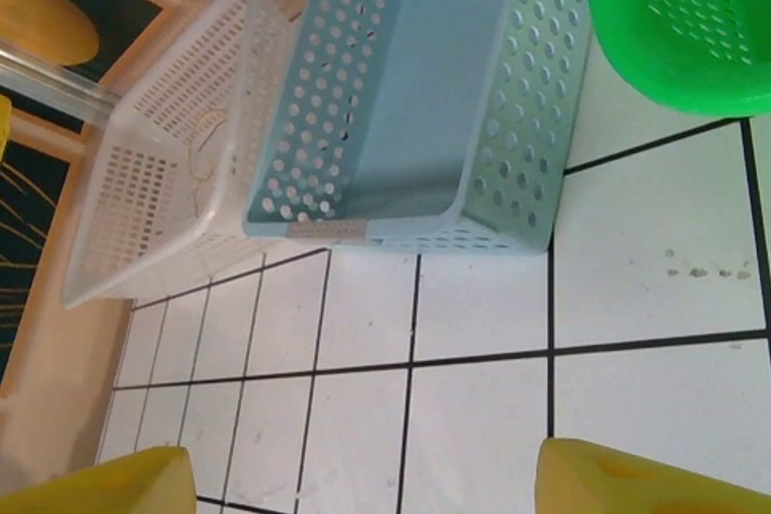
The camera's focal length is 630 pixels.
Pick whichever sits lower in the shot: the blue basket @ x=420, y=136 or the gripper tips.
the gripper tips

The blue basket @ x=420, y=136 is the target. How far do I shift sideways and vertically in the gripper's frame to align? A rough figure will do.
5 centimetres to the right; 6 centimetres down

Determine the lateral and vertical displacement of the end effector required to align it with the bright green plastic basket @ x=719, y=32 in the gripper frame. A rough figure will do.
15 centimetres to the right; 3 centimetres up

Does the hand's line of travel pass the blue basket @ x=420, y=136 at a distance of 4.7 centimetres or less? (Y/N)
N

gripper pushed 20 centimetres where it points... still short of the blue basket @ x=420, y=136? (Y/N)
Y

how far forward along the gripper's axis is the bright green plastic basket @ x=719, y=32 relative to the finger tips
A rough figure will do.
approximately 21 centimetres

